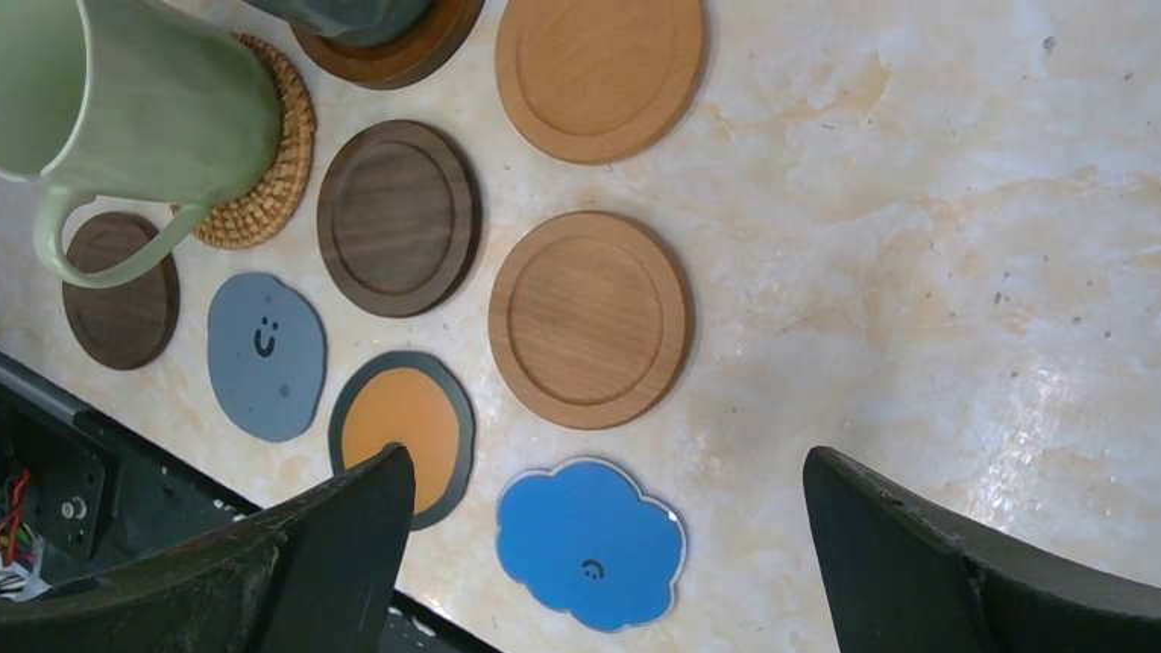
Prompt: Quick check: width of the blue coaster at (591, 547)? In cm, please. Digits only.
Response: 8.7

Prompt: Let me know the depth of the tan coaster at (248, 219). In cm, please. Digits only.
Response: 33.2

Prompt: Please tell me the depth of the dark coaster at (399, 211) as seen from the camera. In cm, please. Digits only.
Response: 30.0

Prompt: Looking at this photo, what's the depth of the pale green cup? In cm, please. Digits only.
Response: 25.0

